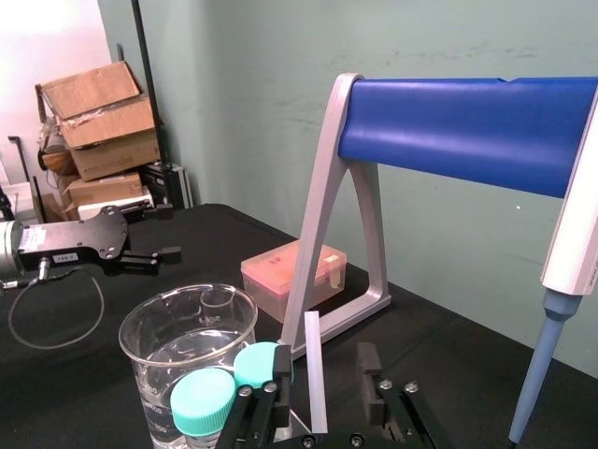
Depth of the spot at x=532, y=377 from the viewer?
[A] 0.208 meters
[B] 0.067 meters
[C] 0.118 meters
A

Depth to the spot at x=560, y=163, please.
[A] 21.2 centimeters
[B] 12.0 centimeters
A

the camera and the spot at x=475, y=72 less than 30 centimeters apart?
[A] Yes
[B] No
B

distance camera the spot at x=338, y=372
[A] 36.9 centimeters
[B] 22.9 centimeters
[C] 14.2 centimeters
A

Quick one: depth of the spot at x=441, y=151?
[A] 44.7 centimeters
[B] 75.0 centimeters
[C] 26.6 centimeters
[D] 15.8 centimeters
C

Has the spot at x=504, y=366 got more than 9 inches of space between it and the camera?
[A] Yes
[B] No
A

